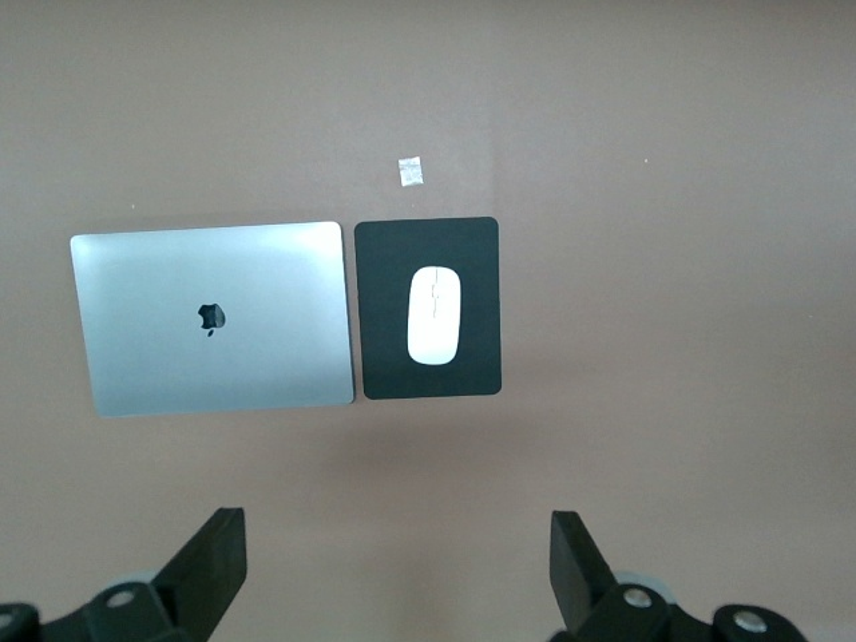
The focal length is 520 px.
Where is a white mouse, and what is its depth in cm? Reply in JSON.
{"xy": [435, 286], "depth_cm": 59.2}
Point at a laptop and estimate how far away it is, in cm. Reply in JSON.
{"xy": [211, 320], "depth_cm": 59.0}
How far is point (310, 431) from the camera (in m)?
0.617
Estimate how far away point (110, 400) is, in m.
0.604
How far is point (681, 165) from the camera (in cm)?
57.8
